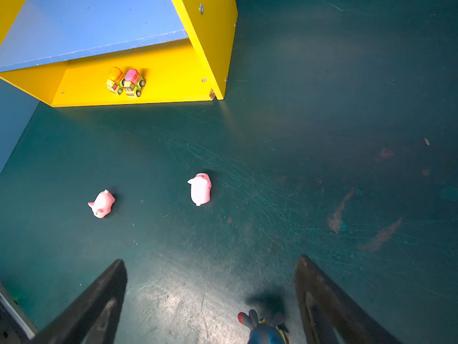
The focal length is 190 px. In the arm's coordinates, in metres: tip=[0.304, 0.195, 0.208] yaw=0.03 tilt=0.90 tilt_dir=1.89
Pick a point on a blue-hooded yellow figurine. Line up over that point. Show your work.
Blue-hooded yellow figurine: pixel (266, 333)
Where the gripper would land: (251, 250)
Error right in the picture ≈ 0.013 m
Error up in the picture ≈ -0.069 m
Picture right, in the arm's axes = (cos(yaw), sin(yaw)) = (cos(0.03), sin(0.03)) = (1.000, 0.030)
Picture up, in the arm's axes = (-sin(yaw), cos(yaw)) = (-0.030, 1.000)
Move = error right × picture right + error up × picture up = 0.013 × (1.000, 0.030) + (-0.069) × (-0.030, 1.000) = (0.015, -0.069) m
New position = tip + move = (0.304, 0.195) + (0.015, -0.069) = (0.319, 0.126) m
Length of the move = √(0.015² + (-0.069)²) = 0.071 m
Lined up already (within 0.02 m)? 0.071 ≥ 0.02, so no
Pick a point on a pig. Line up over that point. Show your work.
Pig: pixel (104, 202)
Where the gripper would land: (251, 250)
Error right in the picture ≈ -0.258 m
Error up in the picture ≈ 0.076 m
Picture right, in the arm's axes = (cos(yaw), sin(yaw)) = (cos(0.03), sin(0.03)) = (1.000, 0.030)
Picture up, in the arm's axes = (-sin(yaw), cos(yaw)) = (-0.030, 1.000)
Move = error right × picture right + error up × picture up = -0.258 × (1.000, 0.030) + 0.076 × (-0.030, 1.000) = (-0.260, 0.068) m
New position = tip + move = (0.304, 0.195) + (-0.260, 0.068) = (0.044, 0.263) m
Length of the move = √((-0.260)² + 0.068²) = 0.269 m
Lined up already (within 0.02 m)? 0.269 ≥ 0.02, so no
